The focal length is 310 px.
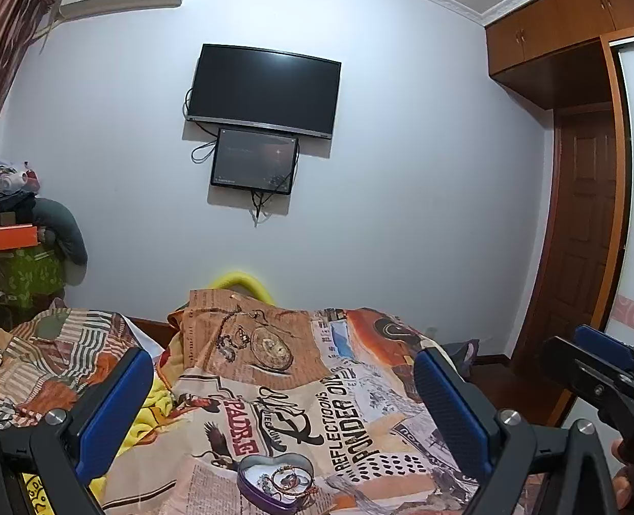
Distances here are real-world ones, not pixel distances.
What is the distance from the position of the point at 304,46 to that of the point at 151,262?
1447 mm

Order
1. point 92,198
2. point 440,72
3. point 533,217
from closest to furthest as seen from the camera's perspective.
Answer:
point 92,198 → point 440,72 → point 533,217

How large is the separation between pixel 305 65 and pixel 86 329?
5.099 ft

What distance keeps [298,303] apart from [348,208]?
58.9 cm

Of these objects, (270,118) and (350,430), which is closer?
(350,430)

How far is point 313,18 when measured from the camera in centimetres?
140.6

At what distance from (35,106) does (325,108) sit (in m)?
1.77

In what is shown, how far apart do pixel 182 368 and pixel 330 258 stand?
3.675 feet

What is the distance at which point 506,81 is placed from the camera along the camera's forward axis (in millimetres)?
1639

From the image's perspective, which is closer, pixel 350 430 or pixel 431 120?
pixel 350 430

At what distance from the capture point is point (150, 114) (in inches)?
53.26

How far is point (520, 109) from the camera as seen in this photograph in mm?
1774

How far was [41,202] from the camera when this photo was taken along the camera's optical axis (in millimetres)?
1061

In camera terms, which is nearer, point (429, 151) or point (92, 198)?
point (92, 198)

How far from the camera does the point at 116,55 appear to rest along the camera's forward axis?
4.024ft

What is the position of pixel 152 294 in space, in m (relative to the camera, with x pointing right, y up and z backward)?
(-0.897, -0.201, -1.536)

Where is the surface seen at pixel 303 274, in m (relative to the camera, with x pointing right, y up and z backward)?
(-0.071, -0.090, -1.689)

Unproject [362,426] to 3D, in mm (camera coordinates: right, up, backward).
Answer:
(86, -294, -489)

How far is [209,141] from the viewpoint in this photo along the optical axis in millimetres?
1452

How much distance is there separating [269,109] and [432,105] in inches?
38.54

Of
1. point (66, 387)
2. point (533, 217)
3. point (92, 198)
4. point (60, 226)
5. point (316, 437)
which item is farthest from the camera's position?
point (533, 217)

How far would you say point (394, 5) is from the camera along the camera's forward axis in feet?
4.80

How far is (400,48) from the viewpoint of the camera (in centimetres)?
153.2
